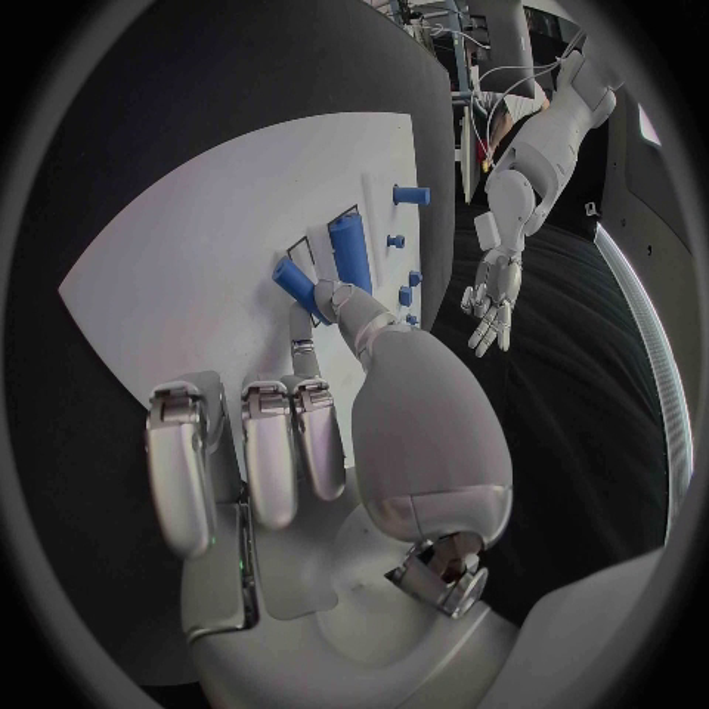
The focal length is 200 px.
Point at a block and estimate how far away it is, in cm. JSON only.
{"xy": [350, 245], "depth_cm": 14.3}
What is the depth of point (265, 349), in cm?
13.6
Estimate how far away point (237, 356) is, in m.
0.119
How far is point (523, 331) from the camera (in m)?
0.781
